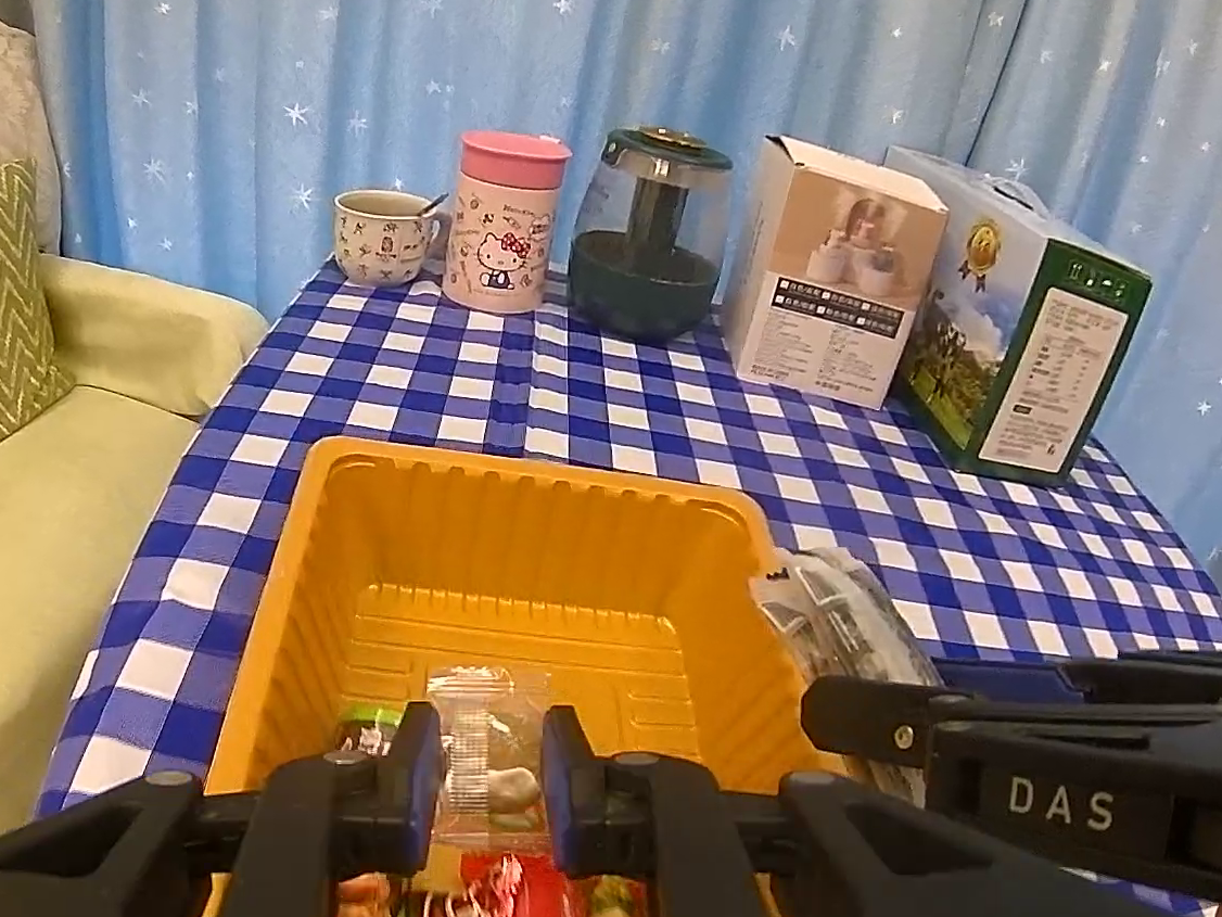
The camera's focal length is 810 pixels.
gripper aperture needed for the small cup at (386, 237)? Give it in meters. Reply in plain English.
The real-world width of the small cup at (386, 237) is close to 0.092 m.
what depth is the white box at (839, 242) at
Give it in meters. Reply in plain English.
In camera coordinates, the white box at (839, 242) has a depth of 0.557 m.
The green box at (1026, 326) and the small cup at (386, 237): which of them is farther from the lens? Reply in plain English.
Of the green box at (1026, 326) and the small cup at (386, 237), the more distant from the viewpoint is the small cup.
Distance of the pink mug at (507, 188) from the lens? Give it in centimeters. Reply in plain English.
Seen from the camera, the pink mug at (507, 188) lies at a depth of 60.6 cm.
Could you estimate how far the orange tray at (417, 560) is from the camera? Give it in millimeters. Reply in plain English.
The camera is separated from the orange tray at (417, 560) by 389 mm.
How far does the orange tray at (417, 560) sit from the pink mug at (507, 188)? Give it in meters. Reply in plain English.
Measured in 3D, the distance from the pink mug at (507, 188) to the orange tray at (417, 560) is 0.360 m.
